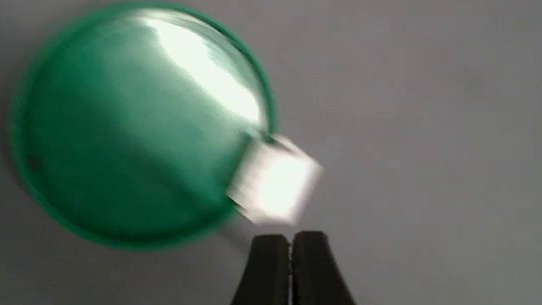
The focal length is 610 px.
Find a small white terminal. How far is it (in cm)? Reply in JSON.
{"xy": [275, 180], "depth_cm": 21.5}
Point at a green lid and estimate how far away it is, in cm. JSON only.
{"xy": [138, 123], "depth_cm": 21.1}
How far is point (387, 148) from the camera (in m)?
0.23
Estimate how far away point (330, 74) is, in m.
0.23
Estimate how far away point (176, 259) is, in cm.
22.4
